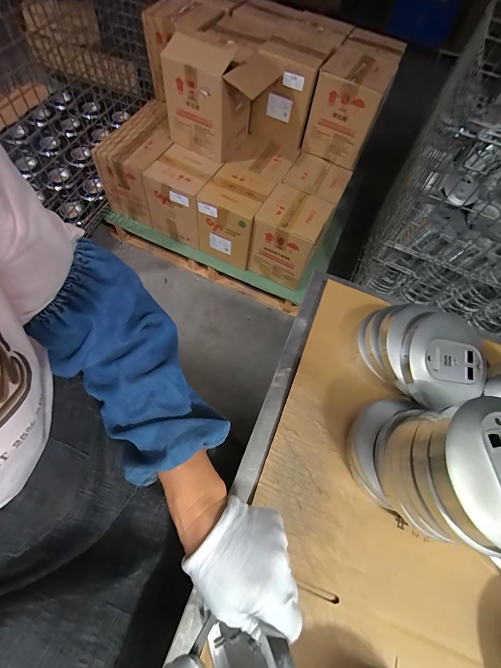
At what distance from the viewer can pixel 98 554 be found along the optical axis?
1.208 feet

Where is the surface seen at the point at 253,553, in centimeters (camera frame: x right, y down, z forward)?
(0.3, 17.1, 23.8)

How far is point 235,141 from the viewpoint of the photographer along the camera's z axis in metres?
1.123

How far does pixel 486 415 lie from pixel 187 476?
0.932ft

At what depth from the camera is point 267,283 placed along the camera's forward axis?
125.0 centimetres

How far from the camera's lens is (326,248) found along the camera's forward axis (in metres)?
1.449

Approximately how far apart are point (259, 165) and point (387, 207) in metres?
0.578

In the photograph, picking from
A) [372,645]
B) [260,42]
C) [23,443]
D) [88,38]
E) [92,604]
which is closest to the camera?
[23,443]

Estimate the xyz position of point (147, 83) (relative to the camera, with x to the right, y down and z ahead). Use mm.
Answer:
(-457, -1111, 1354)

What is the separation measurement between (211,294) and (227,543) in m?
1.132

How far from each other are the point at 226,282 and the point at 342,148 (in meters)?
0.683

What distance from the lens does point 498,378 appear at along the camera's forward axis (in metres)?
0.422

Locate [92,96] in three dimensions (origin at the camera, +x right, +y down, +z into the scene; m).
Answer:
(-0.759, -1.144, 1.472)

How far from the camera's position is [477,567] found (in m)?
0.358

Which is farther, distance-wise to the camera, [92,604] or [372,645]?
[92,604]

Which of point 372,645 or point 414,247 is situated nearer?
point 372,645

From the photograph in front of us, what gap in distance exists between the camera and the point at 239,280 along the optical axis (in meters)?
1.293

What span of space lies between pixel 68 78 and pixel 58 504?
6.267ft

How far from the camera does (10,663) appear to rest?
0.307 meters

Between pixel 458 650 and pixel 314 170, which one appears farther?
pixel 314 170

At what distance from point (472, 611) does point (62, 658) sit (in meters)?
0.451

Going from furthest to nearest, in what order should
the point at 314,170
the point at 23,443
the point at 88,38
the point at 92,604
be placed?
the point at 88,38 > the point at 314,170 > the point at 92,604 > the point at 23,443

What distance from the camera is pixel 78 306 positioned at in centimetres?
24.2
